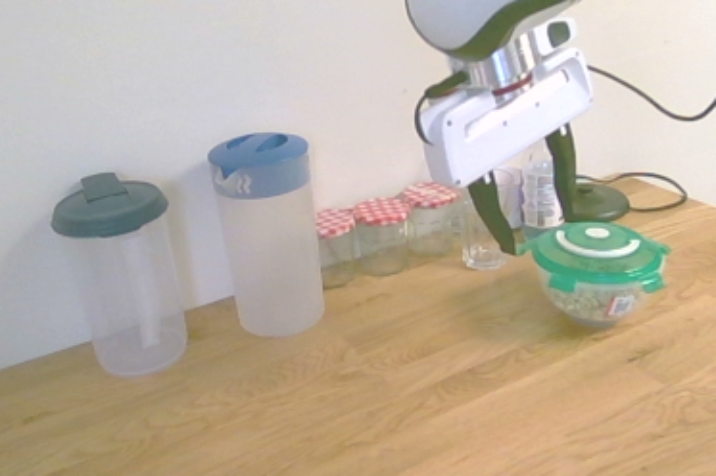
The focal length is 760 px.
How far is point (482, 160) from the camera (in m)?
0.731
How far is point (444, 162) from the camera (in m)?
0.710
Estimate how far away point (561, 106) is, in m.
0.772
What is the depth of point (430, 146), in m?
0.715
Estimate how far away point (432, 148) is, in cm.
71.4
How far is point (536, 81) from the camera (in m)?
0.752
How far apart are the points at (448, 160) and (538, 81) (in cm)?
13.1
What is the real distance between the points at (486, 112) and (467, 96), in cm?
2.9
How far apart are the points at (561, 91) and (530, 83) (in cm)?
4.0
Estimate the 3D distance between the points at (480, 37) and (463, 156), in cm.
17.4
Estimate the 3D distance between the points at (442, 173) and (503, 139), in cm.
7.4
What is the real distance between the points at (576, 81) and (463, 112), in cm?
14.6
